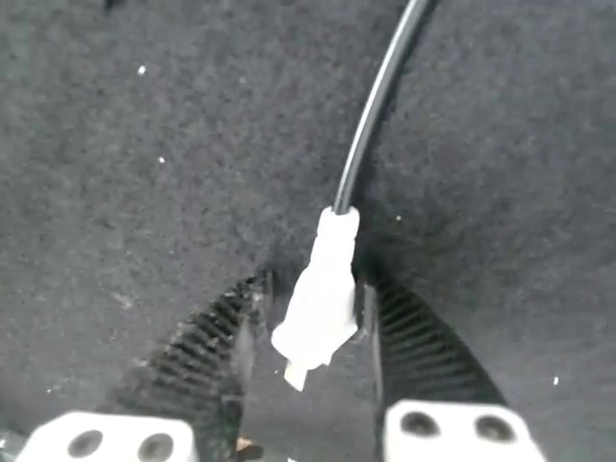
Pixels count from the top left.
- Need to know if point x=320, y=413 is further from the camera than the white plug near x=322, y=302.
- Yes
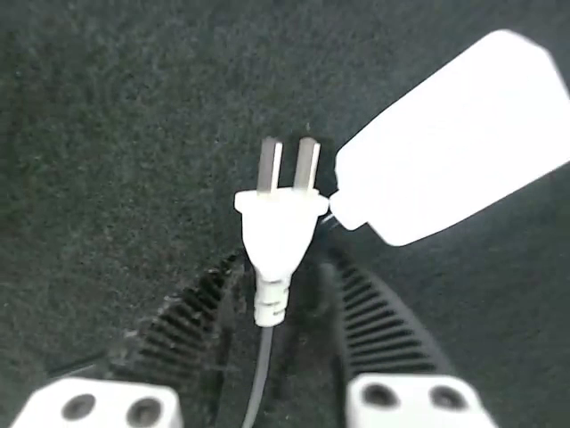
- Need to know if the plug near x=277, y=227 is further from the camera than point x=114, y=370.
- Yes
